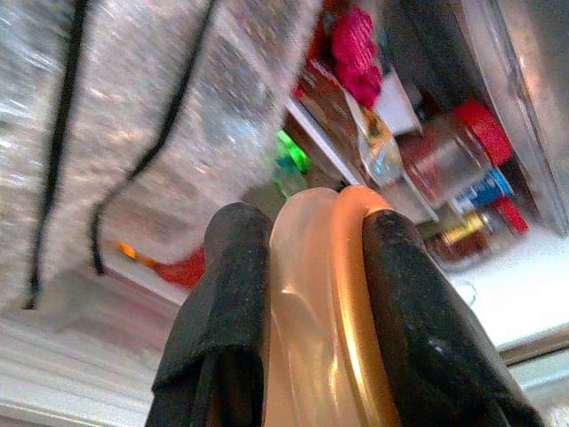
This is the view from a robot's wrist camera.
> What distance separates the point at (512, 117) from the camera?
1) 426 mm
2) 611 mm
1
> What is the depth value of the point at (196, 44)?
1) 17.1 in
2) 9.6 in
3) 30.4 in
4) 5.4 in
2
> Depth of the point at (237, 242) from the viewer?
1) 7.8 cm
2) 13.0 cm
1
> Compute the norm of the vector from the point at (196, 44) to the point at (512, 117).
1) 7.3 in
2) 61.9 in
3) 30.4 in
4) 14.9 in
4
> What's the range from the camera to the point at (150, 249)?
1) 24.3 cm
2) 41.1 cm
2
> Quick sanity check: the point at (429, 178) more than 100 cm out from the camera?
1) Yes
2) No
2
